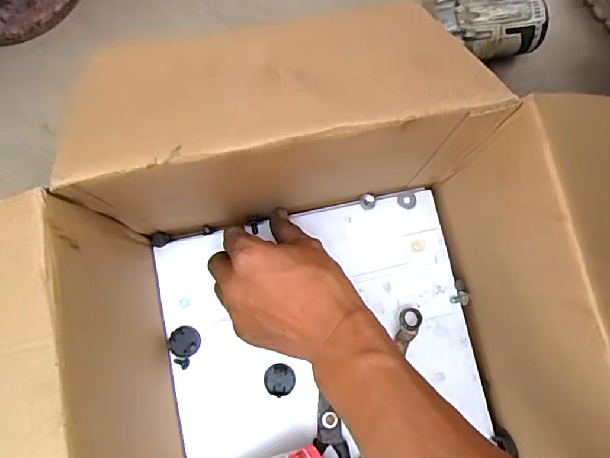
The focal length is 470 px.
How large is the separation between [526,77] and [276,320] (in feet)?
1.257

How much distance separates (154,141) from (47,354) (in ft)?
0.416

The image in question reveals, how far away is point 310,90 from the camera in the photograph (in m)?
0.290

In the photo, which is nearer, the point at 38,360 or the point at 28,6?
the point at 38,360

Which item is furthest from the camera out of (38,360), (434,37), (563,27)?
(563,27)

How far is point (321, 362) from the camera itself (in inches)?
12.47

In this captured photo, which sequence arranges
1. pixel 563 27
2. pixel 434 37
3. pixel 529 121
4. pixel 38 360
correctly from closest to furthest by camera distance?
pixel 38 360 < pixel 529 121 < pixel 434 37 < pixel 563 27

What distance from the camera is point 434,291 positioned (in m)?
0.426

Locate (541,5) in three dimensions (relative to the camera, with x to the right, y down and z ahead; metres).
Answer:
(0.226, -0.215, 0.453)

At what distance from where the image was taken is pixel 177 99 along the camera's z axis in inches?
11.67

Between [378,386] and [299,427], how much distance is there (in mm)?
159

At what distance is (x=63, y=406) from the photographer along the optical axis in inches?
9.37

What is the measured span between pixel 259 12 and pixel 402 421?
1.452 ft

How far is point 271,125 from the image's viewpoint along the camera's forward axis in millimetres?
268

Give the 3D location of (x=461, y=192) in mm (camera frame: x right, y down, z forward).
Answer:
(130, -30, 394)

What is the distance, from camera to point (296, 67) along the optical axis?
30.7 cm

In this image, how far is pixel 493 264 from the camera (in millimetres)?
356

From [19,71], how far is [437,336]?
1.655 ft

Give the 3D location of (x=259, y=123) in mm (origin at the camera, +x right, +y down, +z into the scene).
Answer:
(-26, -60, 271)

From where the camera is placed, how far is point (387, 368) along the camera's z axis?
0.929 ft

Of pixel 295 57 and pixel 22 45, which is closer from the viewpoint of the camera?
pixel 295 57

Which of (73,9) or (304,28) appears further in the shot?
(73,9)

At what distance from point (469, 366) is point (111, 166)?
1.092 feet
